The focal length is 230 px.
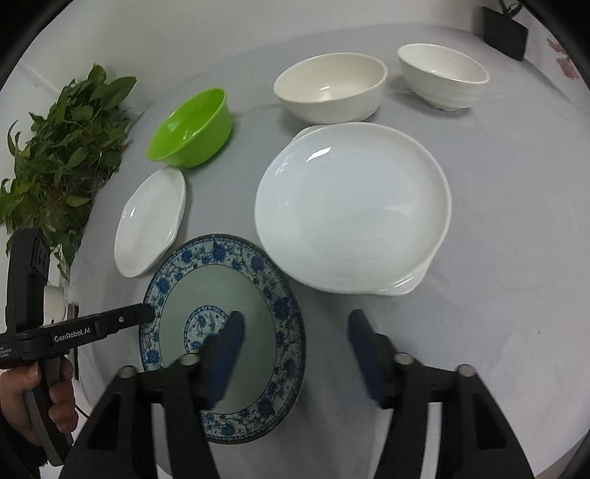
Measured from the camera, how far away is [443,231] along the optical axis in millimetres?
134

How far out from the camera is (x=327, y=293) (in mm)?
155

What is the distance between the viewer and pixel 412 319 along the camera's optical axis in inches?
5.16

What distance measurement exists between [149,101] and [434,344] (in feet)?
2.454

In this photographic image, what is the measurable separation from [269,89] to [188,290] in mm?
271

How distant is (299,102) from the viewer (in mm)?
175

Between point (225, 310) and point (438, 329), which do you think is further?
point (225, 310)

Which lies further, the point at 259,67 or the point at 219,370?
the point at 259,67

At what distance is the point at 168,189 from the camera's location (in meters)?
0.246

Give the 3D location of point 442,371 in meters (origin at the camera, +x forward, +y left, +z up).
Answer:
(0.068, -0.059, -0.047)

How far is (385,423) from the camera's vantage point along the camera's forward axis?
0.114 meters

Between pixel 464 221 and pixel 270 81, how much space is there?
29.8 centimetres

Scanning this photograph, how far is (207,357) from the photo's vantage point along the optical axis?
77 millimetres

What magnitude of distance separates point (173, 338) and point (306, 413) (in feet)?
0.449

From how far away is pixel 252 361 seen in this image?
0.154 meters

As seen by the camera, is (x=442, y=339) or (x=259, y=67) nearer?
(x=442, y=339)

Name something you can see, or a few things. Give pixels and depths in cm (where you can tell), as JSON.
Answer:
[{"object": "green bowl", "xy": [192, 129], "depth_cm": 26.3}, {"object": "large white handled plate", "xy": [350, 206], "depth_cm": 16.6}, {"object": "black box", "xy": [503, 33]}, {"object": "leafy plant", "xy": [62, 147]}, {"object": "small white dish", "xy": [151, 220], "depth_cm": 24.2}, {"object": "cream bowl", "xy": [328, 88], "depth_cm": 21.4}]

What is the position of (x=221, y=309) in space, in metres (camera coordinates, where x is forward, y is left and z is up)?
(0.174, 0.061, -0.045)
